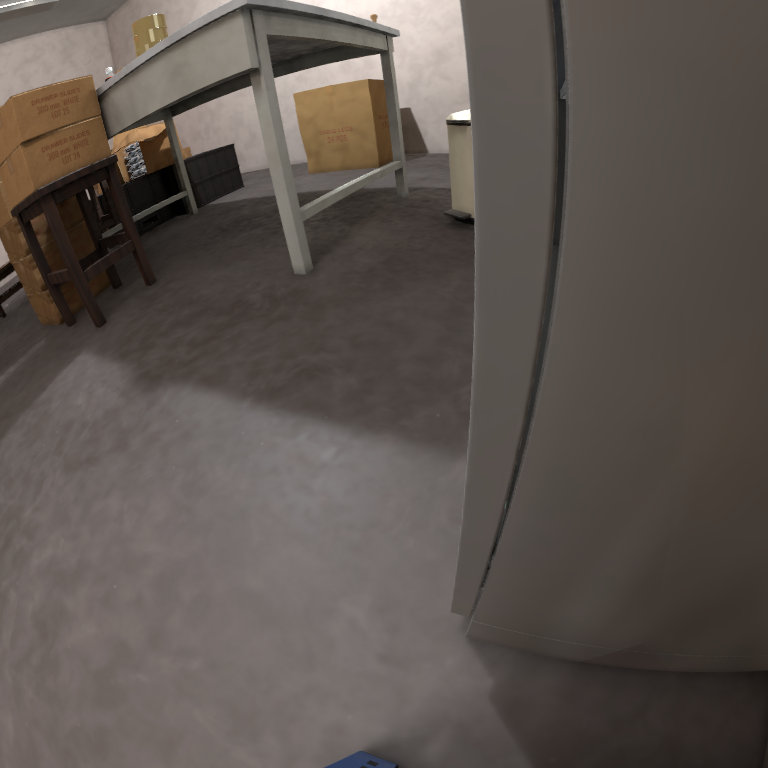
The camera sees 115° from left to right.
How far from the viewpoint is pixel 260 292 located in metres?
0.966

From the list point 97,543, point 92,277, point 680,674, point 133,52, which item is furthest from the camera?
point 133,52

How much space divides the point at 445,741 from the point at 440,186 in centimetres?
191.8

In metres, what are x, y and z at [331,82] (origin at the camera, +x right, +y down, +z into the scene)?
(-0.430, -2.470, 2.444)

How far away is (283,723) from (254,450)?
0.383 meters

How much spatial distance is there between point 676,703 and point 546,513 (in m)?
0.370

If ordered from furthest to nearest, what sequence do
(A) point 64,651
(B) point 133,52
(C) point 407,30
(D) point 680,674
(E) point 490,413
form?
1. (B) point 133,52
2. (C) point 407,30
3. (A) point 64,651
4. (D) point 680,674
5. (E) point 490,413

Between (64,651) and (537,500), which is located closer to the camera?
(537,500)

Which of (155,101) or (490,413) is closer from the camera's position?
(490,413)

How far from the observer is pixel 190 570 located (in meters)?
0.405

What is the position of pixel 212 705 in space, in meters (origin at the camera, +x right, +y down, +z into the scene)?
(-0.182, 0.341, 0.276)

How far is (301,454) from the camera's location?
53.7 cm

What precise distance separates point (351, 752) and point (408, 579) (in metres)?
0.203

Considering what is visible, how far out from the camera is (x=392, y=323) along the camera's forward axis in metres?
0.767

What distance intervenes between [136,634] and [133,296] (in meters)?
1.178

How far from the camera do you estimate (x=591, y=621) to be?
196mm

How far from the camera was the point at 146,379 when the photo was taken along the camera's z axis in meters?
0.735

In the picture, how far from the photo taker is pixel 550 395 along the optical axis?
99 mm

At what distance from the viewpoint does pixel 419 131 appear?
2.524 m

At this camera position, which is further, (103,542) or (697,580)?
(103,542)

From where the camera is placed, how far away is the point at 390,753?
23.9 cm

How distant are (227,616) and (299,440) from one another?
275 mm

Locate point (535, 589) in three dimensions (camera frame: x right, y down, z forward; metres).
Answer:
(0.087, 0.118, 0.187)
